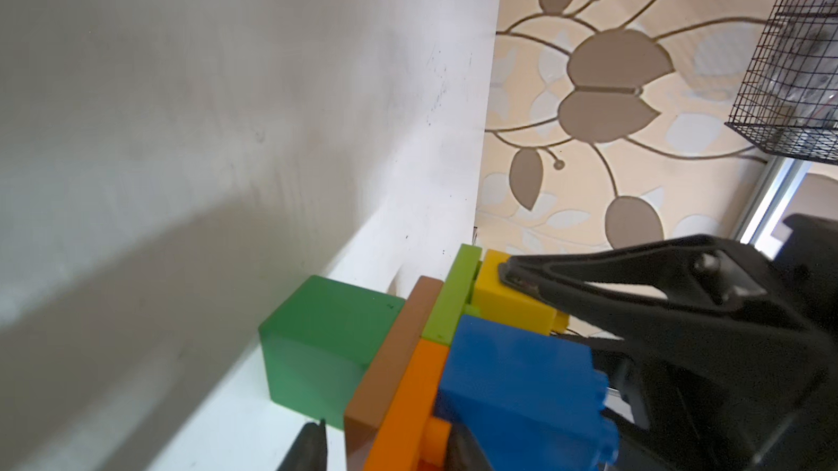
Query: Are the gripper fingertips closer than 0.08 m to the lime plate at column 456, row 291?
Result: yes
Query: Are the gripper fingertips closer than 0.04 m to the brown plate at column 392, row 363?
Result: yes
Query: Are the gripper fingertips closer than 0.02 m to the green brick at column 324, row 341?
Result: no
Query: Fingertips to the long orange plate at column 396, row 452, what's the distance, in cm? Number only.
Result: 2.0
